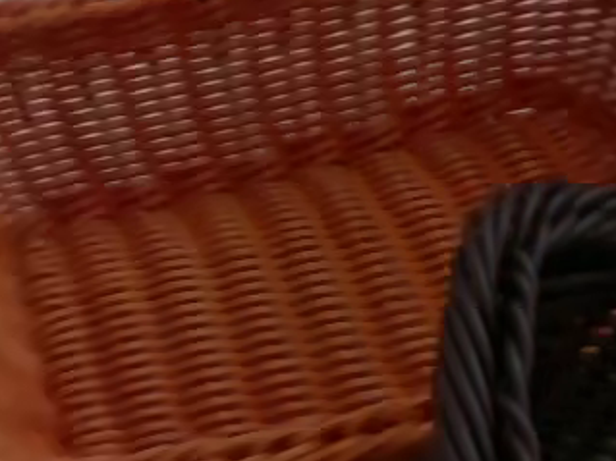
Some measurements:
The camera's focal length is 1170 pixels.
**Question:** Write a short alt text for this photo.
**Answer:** A blurry close-up of an empty orange-brown woven basket with part of a dark woven basket at the lower right.

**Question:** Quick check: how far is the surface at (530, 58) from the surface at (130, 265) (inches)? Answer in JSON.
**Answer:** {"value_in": 7.1}

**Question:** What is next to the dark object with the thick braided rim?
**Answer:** An orange-brown woven basket

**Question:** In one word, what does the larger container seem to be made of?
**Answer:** Wicker

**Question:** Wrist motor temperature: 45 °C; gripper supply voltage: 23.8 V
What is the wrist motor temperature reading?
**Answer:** 45 °C

